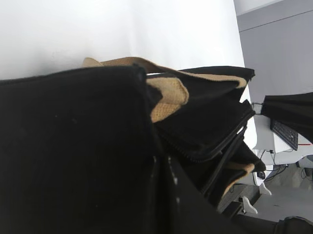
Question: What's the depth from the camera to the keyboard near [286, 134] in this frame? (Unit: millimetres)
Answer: 955 millimetres

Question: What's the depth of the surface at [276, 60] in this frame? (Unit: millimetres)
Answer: 758 millimetres

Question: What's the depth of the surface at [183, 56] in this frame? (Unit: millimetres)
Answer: 431 millimetres

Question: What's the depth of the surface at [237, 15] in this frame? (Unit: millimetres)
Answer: 569 millimetres

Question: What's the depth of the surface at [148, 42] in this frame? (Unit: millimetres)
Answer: 377 millimetres

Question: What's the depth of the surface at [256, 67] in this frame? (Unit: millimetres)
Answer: 799 millimetres

